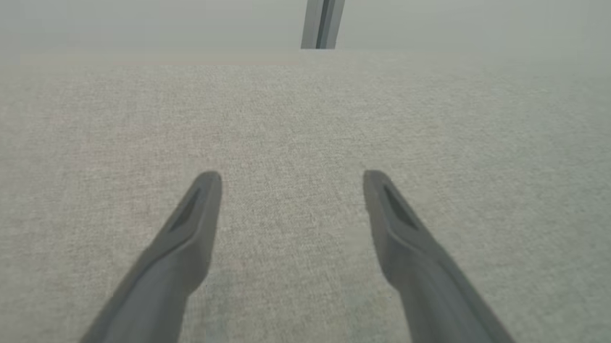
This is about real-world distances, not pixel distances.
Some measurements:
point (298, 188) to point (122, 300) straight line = 110 millimeters
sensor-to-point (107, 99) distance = 210 millimeters
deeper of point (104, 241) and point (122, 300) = point (104, 241)
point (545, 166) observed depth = 209 millimeters
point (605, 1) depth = 673 millimeters
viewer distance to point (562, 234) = 170 millimeters
